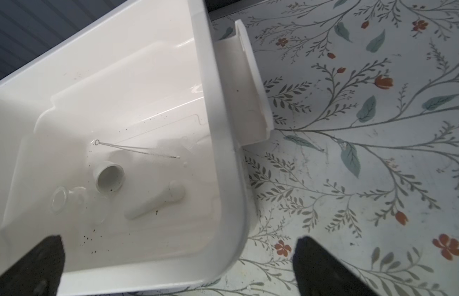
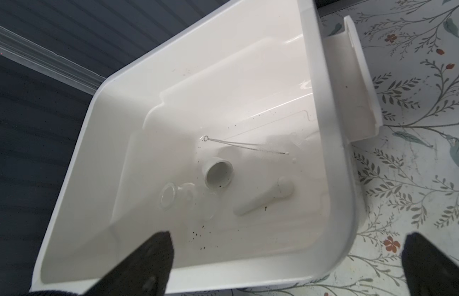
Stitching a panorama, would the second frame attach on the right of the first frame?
No.
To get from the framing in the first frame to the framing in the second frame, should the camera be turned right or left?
Left.
